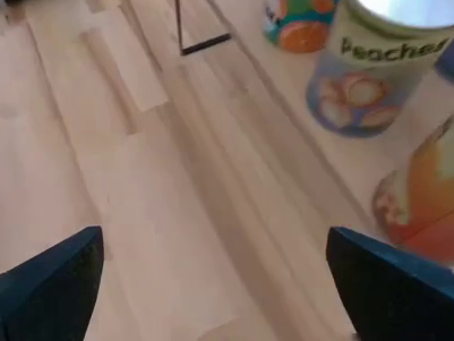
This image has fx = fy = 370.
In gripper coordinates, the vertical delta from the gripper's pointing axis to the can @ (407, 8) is 0.071 meters up.
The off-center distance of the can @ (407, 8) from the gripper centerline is 0.100 meters to the right.
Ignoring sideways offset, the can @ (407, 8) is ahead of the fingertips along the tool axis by 0.108 meters.
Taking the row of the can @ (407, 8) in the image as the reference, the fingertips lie below it.
